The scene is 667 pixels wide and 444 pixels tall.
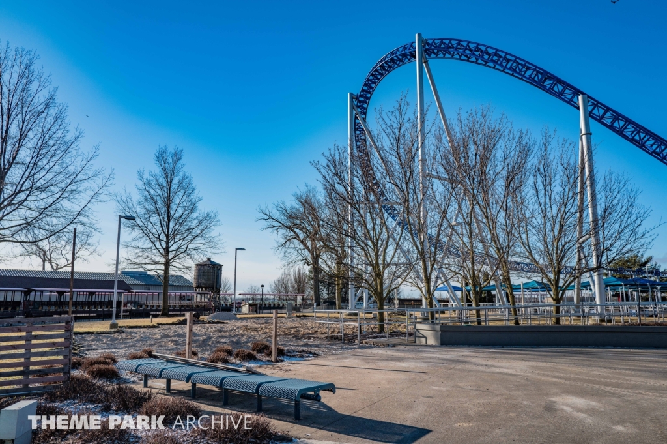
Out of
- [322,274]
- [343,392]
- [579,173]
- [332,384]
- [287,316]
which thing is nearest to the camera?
[332,384]

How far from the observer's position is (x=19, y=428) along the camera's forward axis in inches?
182

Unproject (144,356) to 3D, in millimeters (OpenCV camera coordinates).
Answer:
(-4123, 2934, 9805)

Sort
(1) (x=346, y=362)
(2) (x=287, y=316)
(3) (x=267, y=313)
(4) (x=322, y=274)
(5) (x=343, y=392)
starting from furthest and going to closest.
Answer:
(3) (x=267, y=313) > (2) (x=287, y=316) > (4) (x=322, y=274) > (1) (x=346, y=362) > (5) (x=343, y=392)

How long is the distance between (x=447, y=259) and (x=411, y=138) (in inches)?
242

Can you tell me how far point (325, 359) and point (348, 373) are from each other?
2.32 m

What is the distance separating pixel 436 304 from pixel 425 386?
15.9 m

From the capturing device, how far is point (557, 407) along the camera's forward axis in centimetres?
631

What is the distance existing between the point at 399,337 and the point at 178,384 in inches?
423

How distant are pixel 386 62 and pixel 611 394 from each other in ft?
94.6

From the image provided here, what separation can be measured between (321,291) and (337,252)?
52176mm

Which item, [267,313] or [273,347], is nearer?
[273,347]

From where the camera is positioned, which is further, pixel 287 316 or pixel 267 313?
pixel 267 313

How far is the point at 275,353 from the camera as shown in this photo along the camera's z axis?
36.0ft

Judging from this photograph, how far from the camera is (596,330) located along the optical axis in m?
13.9

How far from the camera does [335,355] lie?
12.3 metres

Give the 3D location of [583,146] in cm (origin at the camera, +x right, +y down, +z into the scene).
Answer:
(1209, -366, 2170)

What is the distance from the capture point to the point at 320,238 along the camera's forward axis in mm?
21984

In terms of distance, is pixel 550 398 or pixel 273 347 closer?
pixel 550 398

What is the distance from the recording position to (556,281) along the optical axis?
1789 cm

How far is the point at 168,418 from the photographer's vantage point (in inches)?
222

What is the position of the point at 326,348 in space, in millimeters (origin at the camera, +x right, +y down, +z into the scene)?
(-236, 3978, 14117)

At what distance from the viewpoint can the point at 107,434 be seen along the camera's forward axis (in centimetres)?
506
